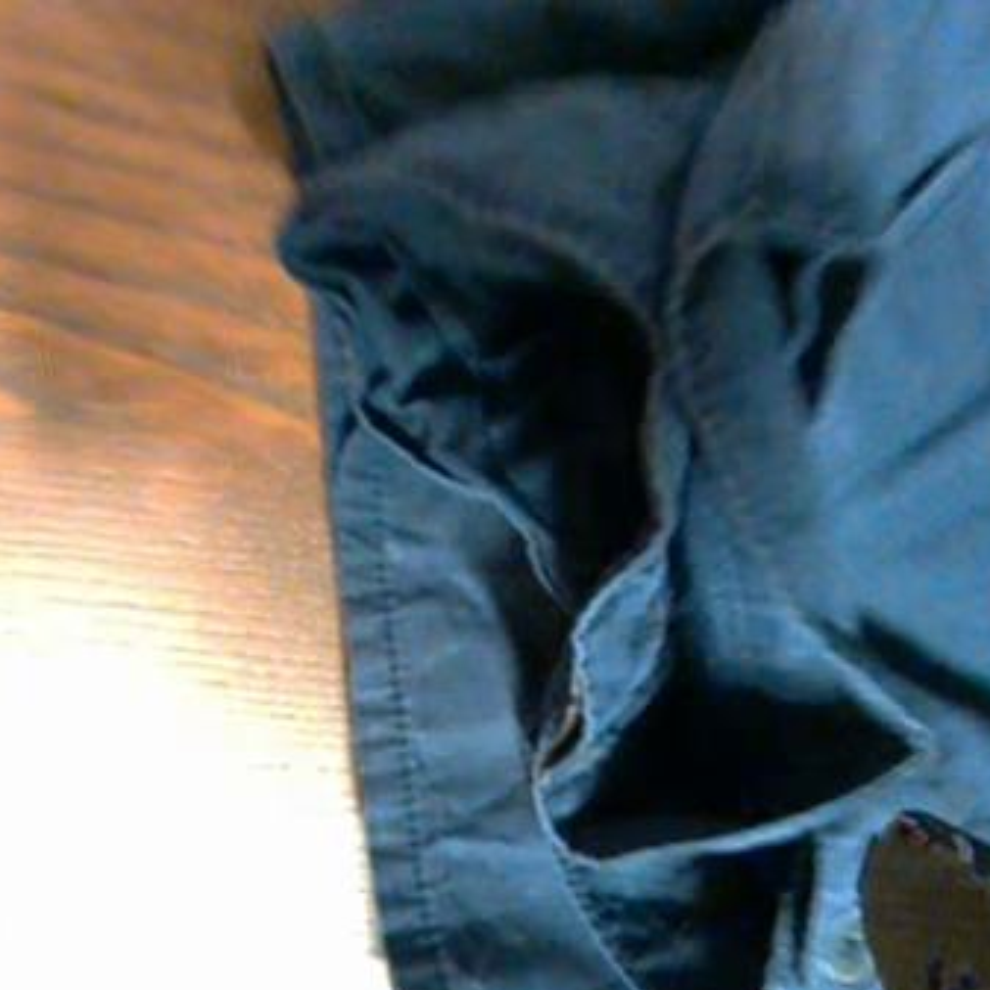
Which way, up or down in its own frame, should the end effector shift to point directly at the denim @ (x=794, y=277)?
up
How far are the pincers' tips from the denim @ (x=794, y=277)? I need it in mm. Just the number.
193
